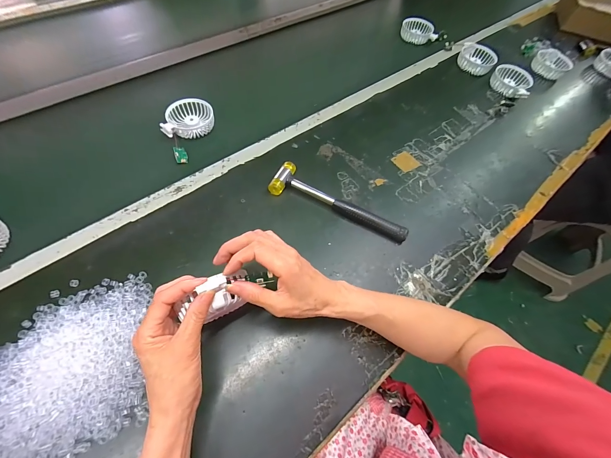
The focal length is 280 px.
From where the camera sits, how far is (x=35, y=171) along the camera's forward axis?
625mm

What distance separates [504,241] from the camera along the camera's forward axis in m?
0.474

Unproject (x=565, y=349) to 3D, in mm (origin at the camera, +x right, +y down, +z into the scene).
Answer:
(1041, 483, 1101)

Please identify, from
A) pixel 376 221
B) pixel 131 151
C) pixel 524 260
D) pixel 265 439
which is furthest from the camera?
pixel 524 260

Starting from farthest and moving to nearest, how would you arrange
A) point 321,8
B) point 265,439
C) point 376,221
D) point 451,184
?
point 321,8 → point 451,184 → point 376,221 → point 265,439

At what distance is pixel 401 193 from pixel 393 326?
257 mm

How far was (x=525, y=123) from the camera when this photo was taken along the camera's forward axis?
66.6cm

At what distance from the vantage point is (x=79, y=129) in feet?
2.133

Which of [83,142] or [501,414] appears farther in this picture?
[83,142]

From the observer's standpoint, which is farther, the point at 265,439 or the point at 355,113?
the point at 355,113

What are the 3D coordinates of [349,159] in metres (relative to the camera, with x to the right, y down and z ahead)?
(0.084, -0.134, 0.529)

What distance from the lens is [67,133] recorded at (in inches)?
25.12

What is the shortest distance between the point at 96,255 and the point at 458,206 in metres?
0.596

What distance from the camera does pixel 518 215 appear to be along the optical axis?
50.6 centimetres

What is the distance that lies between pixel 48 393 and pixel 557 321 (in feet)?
5.123

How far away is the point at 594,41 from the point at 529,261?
0.736 meters

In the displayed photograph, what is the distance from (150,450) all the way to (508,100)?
90.9cm

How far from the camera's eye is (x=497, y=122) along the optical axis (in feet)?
2.081

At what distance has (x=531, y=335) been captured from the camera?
3.748 ft

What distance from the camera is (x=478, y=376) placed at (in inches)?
10.66

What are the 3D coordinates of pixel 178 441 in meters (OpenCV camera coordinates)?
(-0.114, 0.190, 0.246)

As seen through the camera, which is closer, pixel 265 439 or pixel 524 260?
pixel 265 439

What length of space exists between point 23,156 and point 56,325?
50.8cm
